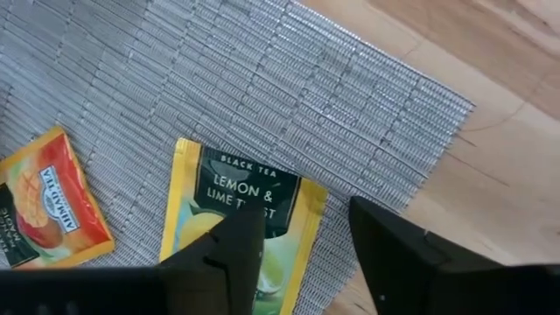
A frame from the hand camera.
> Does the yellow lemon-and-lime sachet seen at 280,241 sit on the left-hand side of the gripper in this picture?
Yes.
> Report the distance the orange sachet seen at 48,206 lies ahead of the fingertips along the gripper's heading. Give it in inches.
I'd say 1.1 inches.
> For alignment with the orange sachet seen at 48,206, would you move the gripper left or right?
Left for the orange sachet seen at 48,206.
